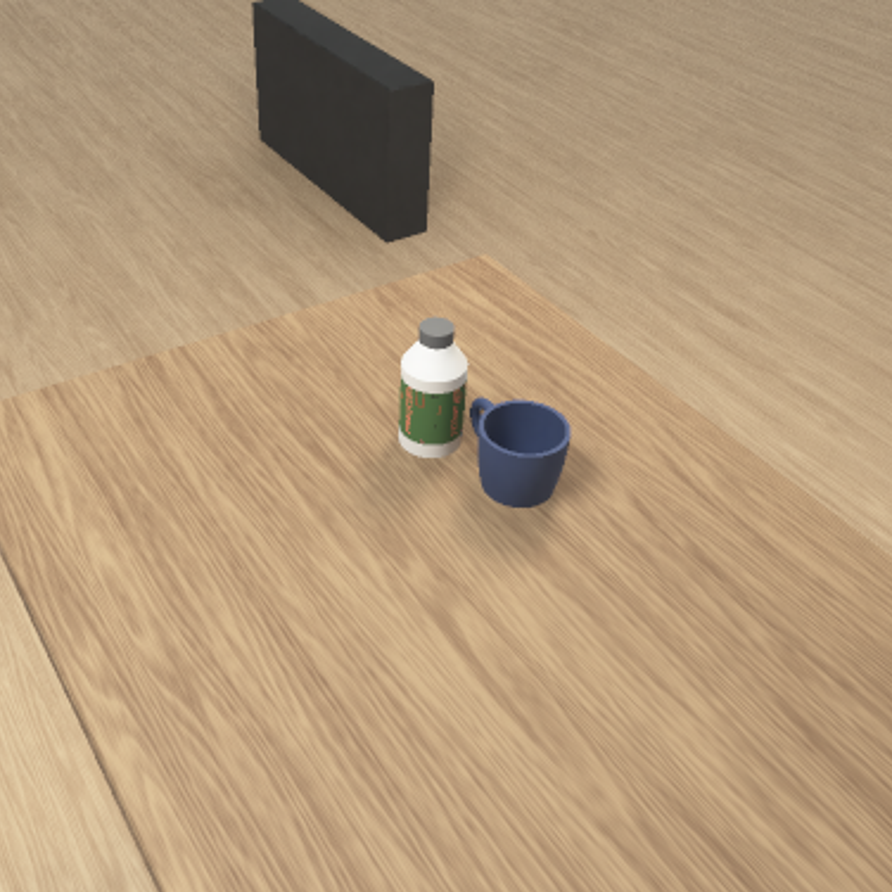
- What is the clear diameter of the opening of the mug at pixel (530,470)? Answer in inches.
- 2.7 in.
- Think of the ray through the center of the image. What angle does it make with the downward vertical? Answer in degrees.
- 51°.
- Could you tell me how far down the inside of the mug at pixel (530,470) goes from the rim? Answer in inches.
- 2.1 in.
